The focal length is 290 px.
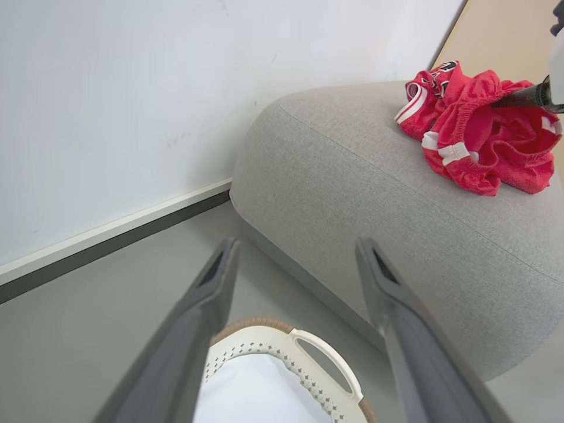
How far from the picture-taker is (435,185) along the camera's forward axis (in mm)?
387

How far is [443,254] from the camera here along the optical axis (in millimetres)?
364

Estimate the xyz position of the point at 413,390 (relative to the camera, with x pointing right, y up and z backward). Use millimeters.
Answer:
(30, -40, -61)

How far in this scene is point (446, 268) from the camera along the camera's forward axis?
36.4cm

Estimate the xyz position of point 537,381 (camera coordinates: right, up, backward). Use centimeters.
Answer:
(57.6, -38.3, -58.2)

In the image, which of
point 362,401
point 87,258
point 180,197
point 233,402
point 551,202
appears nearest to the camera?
point 362,401

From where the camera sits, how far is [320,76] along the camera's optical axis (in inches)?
30.49

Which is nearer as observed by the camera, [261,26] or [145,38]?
[145,38]

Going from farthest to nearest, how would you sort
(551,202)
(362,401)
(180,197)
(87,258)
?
1. (180,197)
2. (87,258)
3. (551,202)
4. (362,401)

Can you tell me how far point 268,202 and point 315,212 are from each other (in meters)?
0.10

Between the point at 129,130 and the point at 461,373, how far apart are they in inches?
19.98

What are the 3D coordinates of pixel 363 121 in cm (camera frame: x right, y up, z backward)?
(13.2, 14.4, -46.2)

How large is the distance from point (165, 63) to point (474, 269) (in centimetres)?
51.9

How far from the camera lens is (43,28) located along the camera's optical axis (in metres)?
0.31

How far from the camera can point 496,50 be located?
4.127 feet

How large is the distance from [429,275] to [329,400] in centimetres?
21.3

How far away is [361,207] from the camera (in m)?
0.41

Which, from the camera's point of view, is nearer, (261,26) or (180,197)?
(261,26)

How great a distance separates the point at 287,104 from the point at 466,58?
1.32 meters

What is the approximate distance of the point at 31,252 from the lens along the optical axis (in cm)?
43.6

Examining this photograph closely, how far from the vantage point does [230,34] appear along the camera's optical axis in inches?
19.46

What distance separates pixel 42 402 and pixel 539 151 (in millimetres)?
745

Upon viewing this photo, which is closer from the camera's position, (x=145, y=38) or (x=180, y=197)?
(x=145, y=38)
